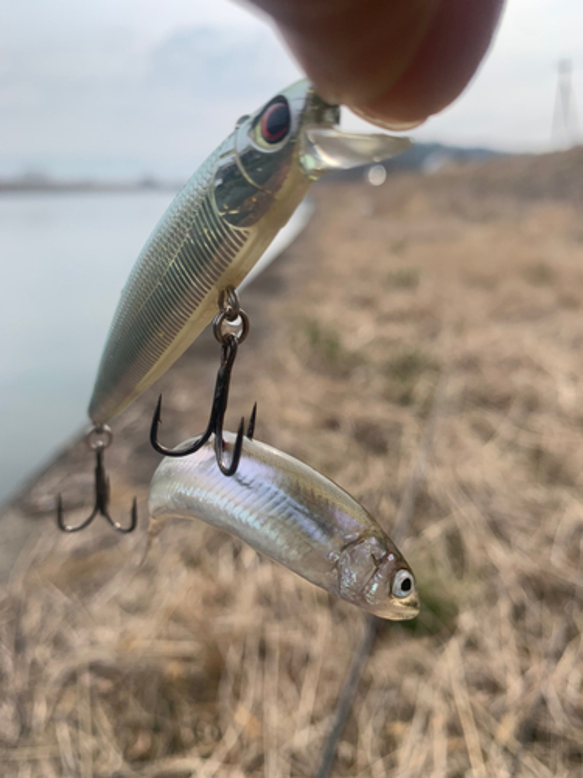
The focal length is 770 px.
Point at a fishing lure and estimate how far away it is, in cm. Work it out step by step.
Pixel: (216, 246)
Edges: (58, 520), (322, 100)
Apparent span = √((322 − 58)² + (520 − 100)²) = 496 px
Real span ≈ 6.0 cm
Distance = focal length × real span / apparent span = 770 × 6.0 / 496 = 9.3 cm
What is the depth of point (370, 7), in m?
0.077
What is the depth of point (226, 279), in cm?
9.5
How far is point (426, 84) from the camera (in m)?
0.090
